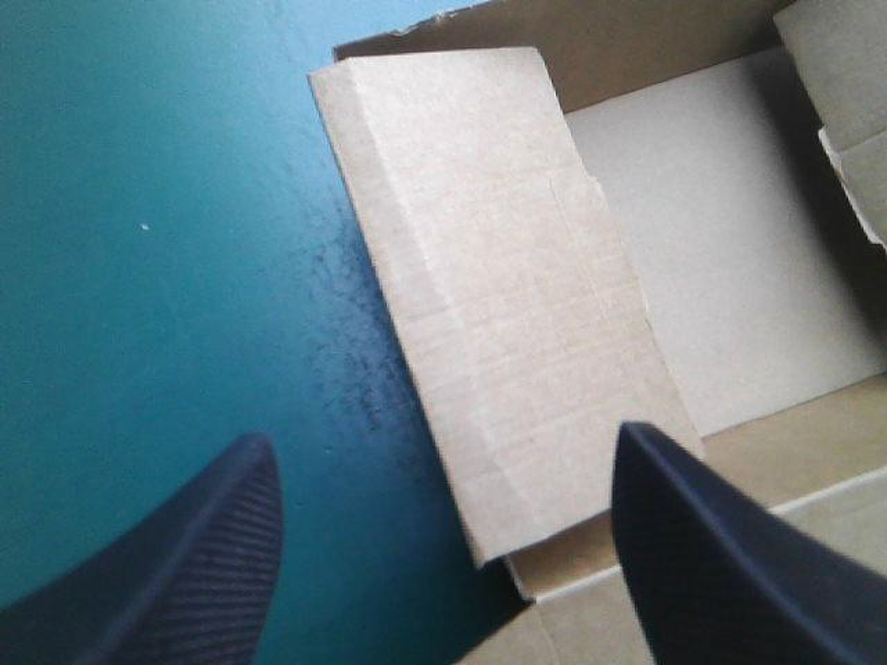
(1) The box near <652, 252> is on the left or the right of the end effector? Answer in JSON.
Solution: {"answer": "right"}
